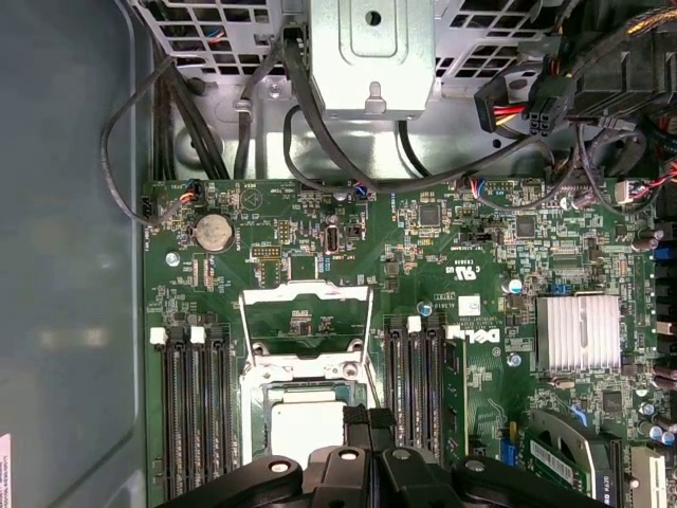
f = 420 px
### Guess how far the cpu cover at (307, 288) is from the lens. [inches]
Approximately 9.2 in.

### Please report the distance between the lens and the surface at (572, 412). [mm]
It's 246 mm away.

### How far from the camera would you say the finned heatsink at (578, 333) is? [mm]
Its depth is about 237 mm.

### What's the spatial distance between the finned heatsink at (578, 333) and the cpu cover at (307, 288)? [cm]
Best guess: 15.7 cm.

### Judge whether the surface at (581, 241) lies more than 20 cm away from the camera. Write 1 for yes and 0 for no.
1

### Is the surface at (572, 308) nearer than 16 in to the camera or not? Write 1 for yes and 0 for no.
1

